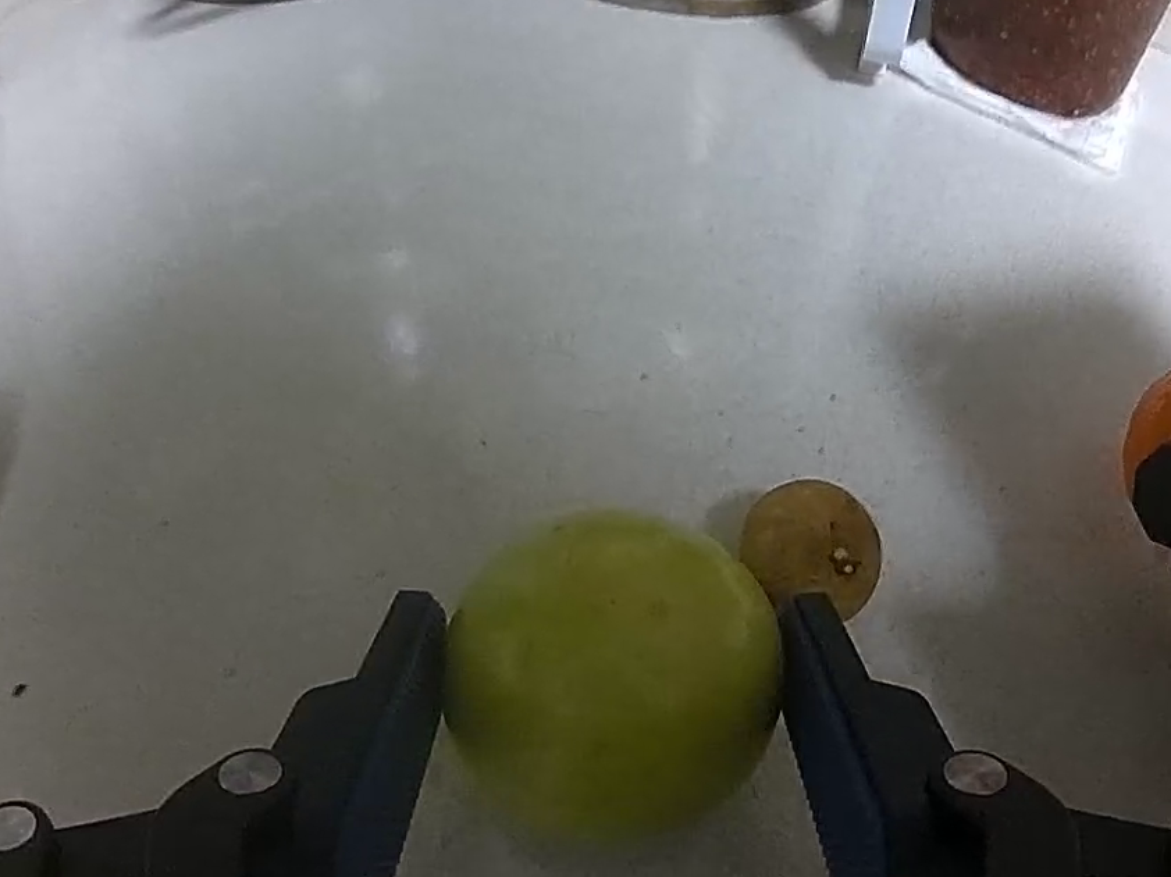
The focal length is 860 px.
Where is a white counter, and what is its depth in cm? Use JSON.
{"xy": [480, 314], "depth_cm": 20.4}
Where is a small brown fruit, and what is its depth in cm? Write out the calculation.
Pixel: (812, 548)
Edges: (741, 525), (881, 562)
Size in the image = sqrt((881 - 741)**2 + (562 - 525)**2) = 145 px
Physical size ~ 2.6 cm
Depth = focal length * physical size / size in the image = 860 * 2.6 / 145 = 15.4 cm
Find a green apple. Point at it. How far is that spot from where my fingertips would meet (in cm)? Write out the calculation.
Where the fingertips would meet: pixel (609, 617), depth ~ 13.1 cm
Green apple: pixel (612, 671), depth ~ 9.5 cm
Ahead = object depth - fingertip depth = 9.5 - 13.1 = -3.6 cm
Right of the fingertips ~ 0.0 cm
Down from the fingertips ~ -0.3 cm
Total distance = sqrt(ahead**2 + right**2 + down**2) = sqrt((-3.6)**2 + 0.0**2 + (-0.3)**2) = 3.6 cm
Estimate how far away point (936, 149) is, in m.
0.262
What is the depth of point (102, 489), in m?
0.167
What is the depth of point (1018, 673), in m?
0.147
